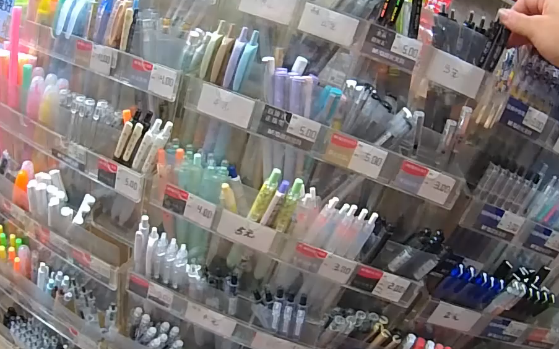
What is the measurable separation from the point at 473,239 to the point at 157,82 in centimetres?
36.6

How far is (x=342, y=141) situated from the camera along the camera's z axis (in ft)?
1.12

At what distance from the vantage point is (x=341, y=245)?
0.35 meters

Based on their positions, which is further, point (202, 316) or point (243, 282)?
point (243, 282)

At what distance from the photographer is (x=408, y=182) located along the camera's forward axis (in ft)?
1.14

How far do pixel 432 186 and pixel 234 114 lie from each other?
199 millimetres

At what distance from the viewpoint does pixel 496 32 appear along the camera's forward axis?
305mm

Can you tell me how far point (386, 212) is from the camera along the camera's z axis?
14.69 inches

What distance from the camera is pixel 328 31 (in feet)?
1.12

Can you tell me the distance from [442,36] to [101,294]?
19.21 inches

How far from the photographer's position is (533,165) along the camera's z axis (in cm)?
35.7

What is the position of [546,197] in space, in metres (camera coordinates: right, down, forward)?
(0.275, 0.031, 0.324)

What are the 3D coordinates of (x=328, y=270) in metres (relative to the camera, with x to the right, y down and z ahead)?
(0.046, 0.092, 0.355)

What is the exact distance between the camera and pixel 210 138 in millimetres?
386

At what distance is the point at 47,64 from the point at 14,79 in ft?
0.16

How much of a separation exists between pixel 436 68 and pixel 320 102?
0.391 ft

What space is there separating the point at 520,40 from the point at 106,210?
1.635 ft

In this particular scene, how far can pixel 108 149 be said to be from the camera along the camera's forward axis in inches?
15.01

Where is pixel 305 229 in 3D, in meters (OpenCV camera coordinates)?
(0.024, 0.052, 0.355)
